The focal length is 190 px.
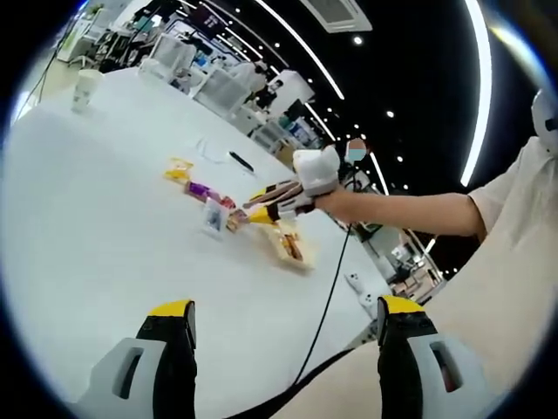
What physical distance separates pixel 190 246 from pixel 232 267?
0.270ft

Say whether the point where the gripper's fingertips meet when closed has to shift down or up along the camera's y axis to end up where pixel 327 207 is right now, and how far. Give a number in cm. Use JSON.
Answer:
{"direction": "up", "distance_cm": 6.3}

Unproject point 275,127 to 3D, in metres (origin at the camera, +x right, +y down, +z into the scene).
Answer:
(-0.128, -1.512, 3.006)

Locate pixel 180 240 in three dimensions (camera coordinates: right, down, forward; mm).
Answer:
(-158, 41, 252)

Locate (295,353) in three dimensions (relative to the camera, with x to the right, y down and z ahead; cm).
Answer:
(2.1, 24.2, 25.6)

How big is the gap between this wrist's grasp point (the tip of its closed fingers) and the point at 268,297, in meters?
0.222

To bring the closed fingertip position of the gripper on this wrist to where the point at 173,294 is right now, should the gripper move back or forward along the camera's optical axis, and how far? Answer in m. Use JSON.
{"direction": "forward", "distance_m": 0.060}

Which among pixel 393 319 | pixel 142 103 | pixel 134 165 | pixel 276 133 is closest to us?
pixel 393 319

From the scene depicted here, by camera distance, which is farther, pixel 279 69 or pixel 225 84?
pixel 279 69

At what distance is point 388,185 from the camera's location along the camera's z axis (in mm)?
5028

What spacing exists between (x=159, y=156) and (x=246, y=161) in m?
0.459

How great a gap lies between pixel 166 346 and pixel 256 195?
1.165 feet

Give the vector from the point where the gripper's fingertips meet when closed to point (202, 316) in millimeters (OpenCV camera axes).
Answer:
(-101, 81, 72)

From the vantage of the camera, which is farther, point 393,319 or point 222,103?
point 222,103

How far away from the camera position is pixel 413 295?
14.222 ft

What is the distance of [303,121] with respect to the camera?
504.8 cm

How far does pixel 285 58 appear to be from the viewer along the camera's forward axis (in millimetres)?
4235

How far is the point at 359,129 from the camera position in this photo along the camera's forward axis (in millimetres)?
4633

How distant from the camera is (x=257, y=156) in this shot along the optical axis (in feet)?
3.129

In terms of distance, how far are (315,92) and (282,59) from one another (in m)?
1.569

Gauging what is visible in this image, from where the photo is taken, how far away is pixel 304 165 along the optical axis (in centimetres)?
29.4

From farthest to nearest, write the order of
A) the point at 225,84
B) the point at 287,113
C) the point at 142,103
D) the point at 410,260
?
the point at 410,260, the point at 287,113, the point at 225,84, the point at 142,103

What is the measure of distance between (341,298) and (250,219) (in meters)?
0.418

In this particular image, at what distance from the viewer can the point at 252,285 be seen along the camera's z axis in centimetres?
31.1

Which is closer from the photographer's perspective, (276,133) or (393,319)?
(393,319)

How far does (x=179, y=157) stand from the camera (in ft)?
1.257

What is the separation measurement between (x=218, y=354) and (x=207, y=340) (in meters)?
0.022
